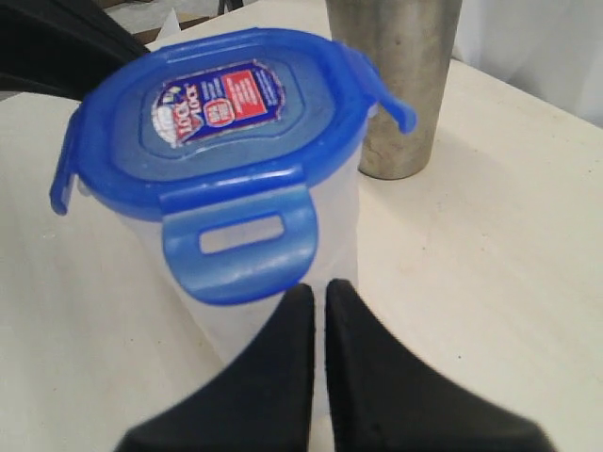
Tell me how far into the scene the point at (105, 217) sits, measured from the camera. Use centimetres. Approximately 35.2 cm.
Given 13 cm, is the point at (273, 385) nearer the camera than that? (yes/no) Yes.
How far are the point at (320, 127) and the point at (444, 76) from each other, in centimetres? Approximately 20.9 cm.
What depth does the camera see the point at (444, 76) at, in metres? Approximately 0.295 m.
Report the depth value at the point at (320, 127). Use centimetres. Approximately 11.6 cm.
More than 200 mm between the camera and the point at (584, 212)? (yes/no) Yes.
